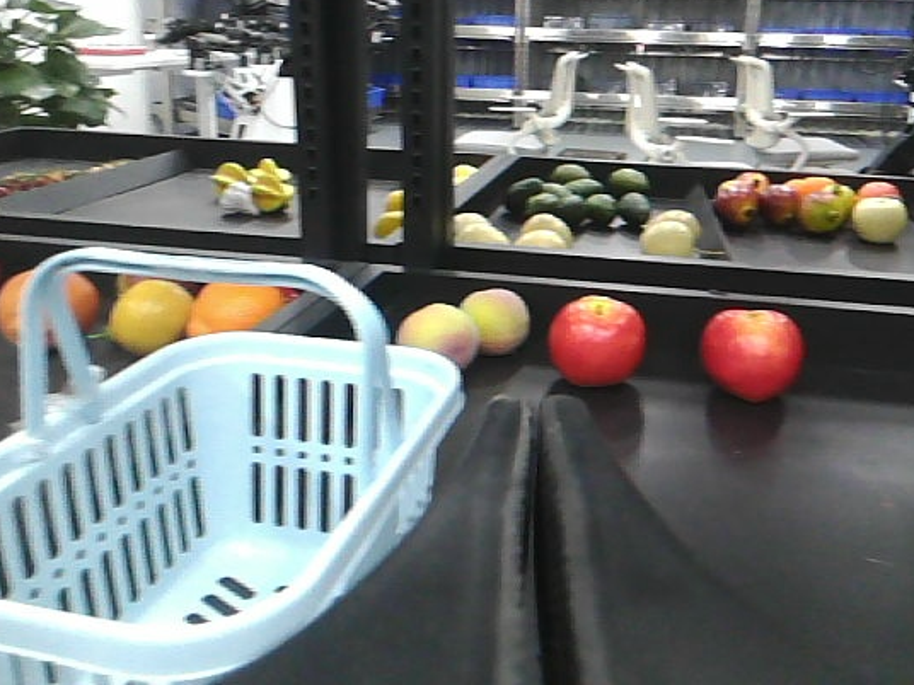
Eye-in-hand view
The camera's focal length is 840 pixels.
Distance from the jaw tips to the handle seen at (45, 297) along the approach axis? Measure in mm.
277 mm.
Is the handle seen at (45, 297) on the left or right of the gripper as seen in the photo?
Left.
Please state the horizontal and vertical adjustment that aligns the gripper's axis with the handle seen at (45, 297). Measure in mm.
234 mm to the left / 99 mm down.
